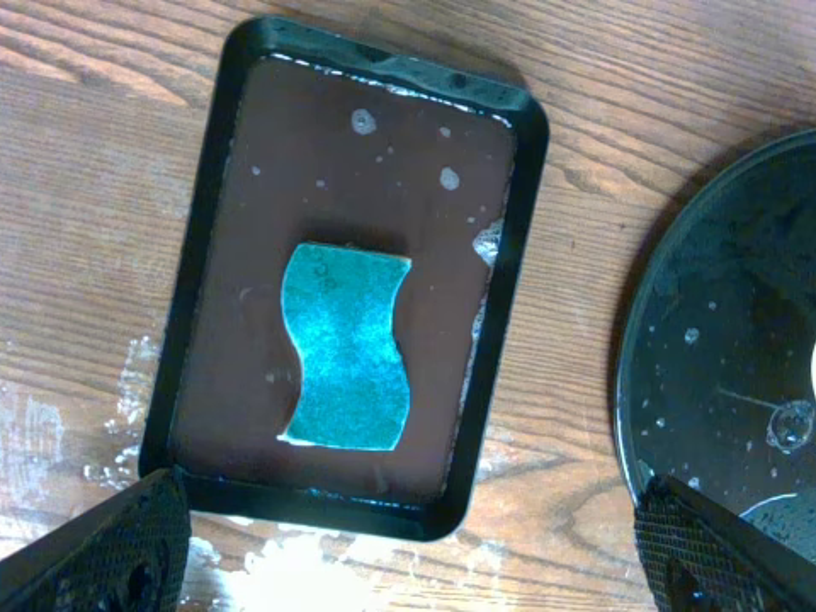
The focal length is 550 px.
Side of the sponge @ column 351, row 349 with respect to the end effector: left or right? left
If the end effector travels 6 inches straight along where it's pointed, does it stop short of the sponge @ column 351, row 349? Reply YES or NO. YES
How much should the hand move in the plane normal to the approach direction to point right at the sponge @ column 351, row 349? 1.5 inches left; 4.0 inches down
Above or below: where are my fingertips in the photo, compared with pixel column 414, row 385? below
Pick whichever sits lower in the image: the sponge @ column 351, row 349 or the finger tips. the finger tips
